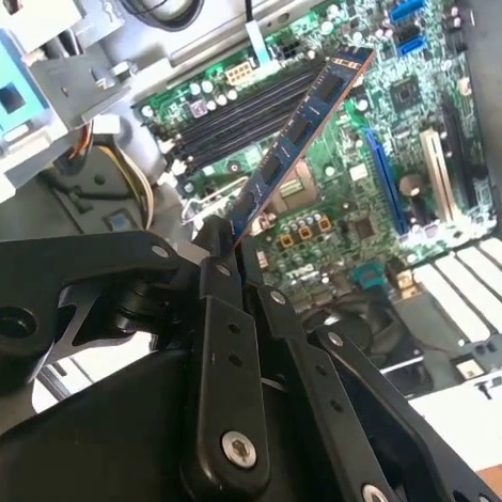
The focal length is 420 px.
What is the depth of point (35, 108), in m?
0.194
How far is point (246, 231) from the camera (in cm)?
14.8
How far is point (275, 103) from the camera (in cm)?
33.3
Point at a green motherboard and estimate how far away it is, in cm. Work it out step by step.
Position in the image: (388, 191)
Edge pixels: (286, 25), (400, 296)
Size in the image = sqrt((400 - 286)**2 + (296 - 25)**2) = 294 px
Physical size ~ 25.2 cm
Distance = focal length * physical size / size in the image = 420 * 25.2 / 294 = 36.0 cm
